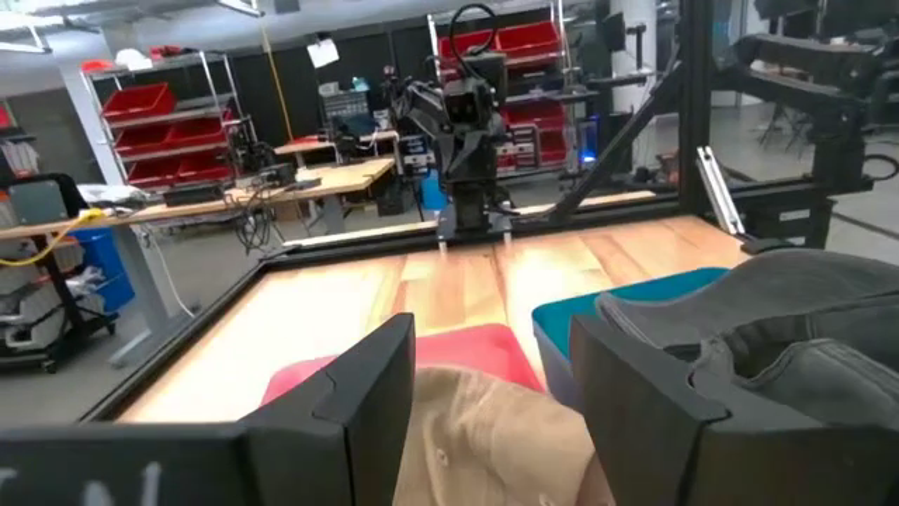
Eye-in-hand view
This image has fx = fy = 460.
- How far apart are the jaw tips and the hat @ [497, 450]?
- about 11.7 centimetres
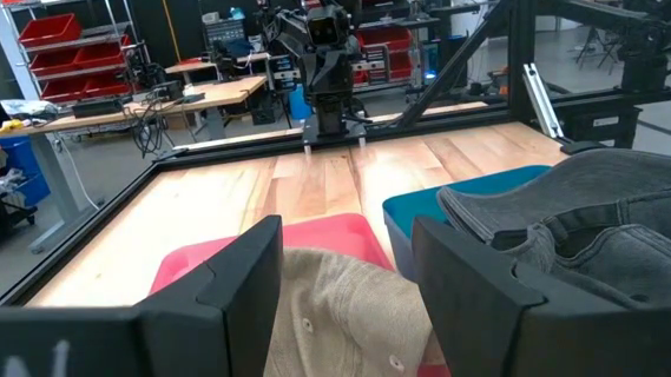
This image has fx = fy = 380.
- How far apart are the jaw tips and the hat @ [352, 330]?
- about 11.8 centimetres
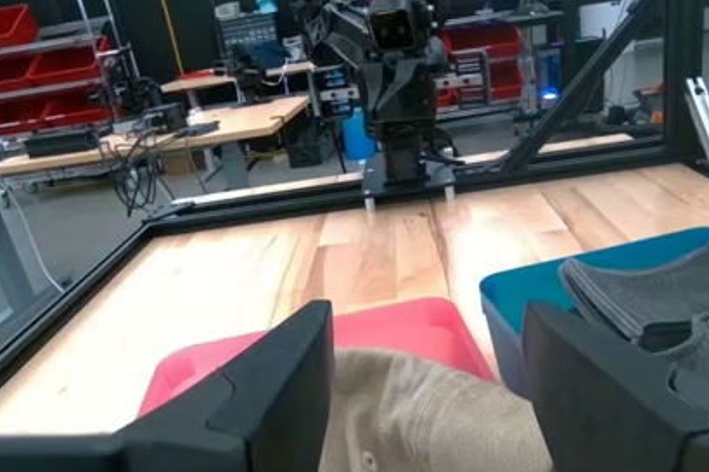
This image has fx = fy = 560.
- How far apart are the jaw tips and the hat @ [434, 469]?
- about 11.8 centimetres
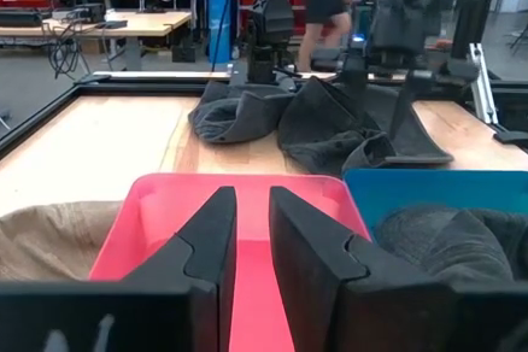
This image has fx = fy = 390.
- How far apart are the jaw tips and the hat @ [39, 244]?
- about 28.1 centimetres
